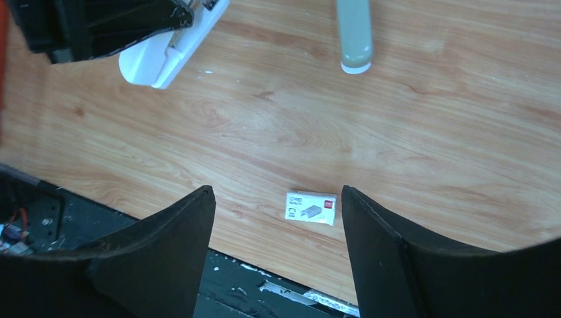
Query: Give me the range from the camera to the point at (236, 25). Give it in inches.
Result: 12.5
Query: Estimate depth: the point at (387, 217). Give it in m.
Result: 0.096
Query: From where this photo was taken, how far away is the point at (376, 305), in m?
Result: 0.093
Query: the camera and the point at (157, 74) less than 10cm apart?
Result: No.
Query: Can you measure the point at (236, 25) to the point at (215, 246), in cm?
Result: 26.8
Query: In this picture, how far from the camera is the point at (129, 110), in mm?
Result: 365
